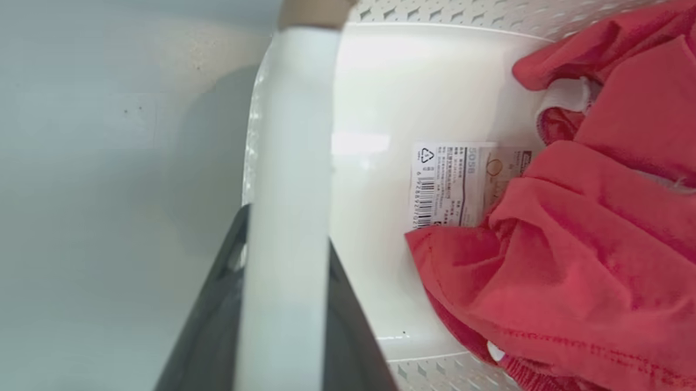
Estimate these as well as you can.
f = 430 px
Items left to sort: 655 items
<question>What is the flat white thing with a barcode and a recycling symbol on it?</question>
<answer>It is a printed label on the bottom of the basket.</answer>
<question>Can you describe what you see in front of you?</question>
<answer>I'm looking down into a white plastic basket with a perforated rim, which has red fabric bunched up on its right side and a printed label on its bottom. The basket sits on a pale grey surface, and a blurry white bar and dark gripper parts cover part of the view.</answer>
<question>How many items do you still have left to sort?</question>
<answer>I have 655 items left to sort.</answer>
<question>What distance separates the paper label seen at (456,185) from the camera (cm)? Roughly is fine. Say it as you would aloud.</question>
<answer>Twenty-five centimetres.</answer>
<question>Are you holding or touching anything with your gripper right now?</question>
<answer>Nothing that I can clearly see</answer>
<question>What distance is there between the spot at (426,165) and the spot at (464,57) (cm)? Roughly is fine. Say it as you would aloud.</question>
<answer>Six centimetres.</answer>
